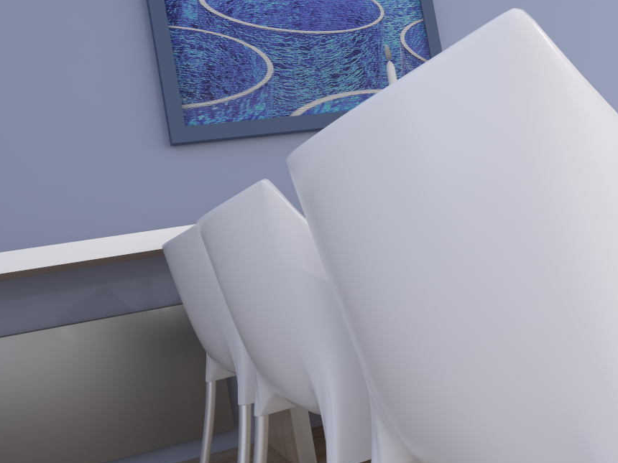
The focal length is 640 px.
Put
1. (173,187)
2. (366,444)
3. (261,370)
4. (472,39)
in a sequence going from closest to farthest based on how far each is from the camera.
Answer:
(472,39), (366,444), (261,370), (173,187)

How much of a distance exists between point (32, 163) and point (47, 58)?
0.40 meters

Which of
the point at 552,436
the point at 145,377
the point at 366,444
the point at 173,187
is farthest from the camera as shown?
the point at 173,187

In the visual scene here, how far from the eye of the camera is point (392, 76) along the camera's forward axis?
1270 millimetres

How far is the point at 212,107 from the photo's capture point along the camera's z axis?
2.49 m

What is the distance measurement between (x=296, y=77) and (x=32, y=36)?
1.02m

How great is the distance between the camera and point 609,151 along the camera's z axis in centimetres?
39

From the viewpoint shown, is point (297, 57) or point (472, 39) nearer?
point (472, 39)

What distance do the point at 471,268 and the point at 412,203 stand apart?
0.21 ft

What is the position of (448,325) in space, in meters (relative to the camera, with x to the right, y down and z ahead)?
(0.10, 0.07, 0.48)

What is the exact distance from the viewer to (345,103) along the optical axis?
2.68 metres

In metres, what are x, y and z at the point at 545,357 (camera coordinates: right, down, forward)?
(0.16, 0.08, 0.43)

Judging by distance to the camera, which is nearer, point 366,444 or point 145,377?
point 366,444

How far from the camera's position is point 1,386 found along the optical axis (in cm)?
213

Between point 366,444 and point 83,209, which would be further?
point 83,209

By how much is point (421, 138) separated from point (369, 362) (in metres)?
0.27

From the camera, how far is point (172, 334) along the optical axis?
2.34 meters

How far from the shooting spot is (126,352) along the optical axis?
228 centimetres

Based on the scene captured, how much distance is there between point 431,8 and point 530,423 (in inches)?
106

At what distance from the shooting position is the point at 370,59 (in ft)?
8.98

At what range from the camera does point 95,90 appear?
241cm

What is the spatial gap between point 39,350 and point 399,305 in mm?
1978

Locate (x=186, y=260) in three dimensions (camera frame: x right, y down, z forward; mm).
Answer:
(-295, 69, 1527)
